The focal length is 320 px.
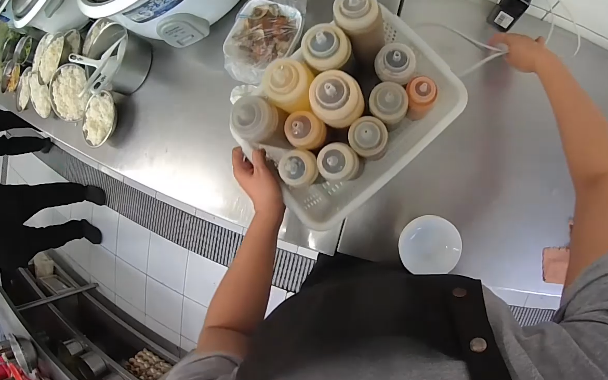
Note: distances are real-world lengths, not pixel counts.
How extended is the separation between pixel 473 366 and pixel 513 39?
519 mm

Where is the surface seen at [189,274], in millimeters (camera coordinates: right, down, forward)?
(-689, 510, 1780)

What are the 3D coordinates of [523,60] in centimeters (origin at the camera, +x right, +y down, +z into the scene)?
(34.7, -20.2, 39.1)

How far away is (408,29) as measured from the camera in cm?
45.8

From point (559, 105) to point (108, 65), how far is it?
3.036 ft

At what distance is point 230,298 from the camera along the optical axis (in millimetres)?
457

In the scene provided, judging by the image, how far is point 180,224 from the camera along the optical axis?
1.758 m

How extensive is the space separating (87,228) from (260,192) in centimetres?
216.2

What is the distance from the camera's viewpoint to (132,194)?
6.058 ft

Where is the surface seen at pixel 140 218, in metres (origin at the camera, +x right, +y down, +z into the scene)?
(-1.054, 0.204, 1.860)

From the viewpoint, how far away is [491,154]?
28.60 inches

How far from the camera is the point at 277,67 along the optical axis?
39.7 centimetres

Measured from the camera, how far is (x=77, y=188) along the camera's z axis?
2.001 m

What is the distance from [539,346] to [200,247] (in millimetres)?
1763

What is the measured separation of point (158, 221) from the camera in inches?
71.23

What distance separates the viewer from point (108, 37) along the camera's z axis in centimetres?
66.1

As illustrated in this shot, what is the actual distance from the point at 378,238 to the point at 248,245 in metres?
0.264

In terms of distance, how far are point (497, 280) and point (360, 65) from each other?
1.532 feet
